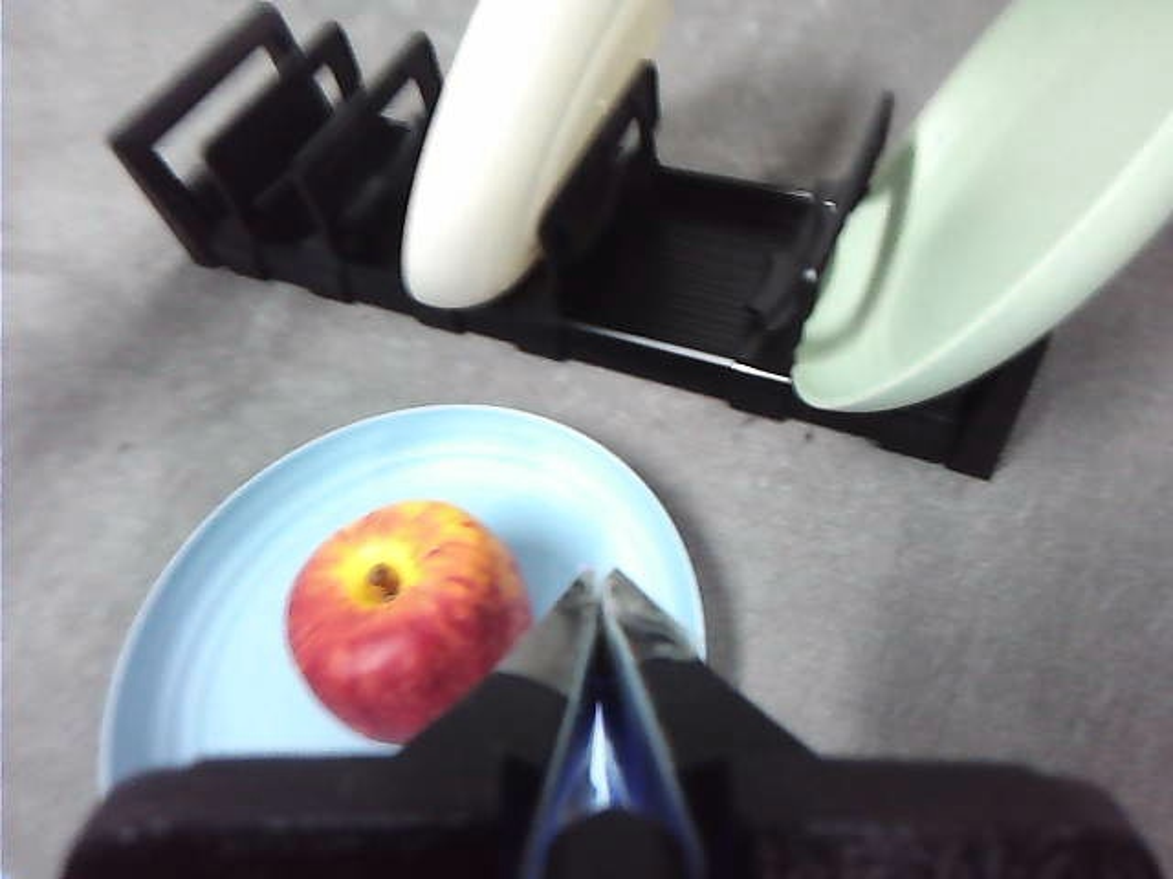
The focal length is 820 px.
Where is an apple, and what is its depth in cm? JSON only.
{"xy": [409, 603], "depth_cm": 23.1}
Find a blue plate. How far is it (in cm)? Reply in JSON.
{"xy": [209, 685], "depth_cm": 29.9}
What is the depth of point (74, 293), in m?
0.439
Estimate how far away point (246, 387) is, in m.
0.385
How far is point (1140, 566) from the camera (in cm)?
27.8
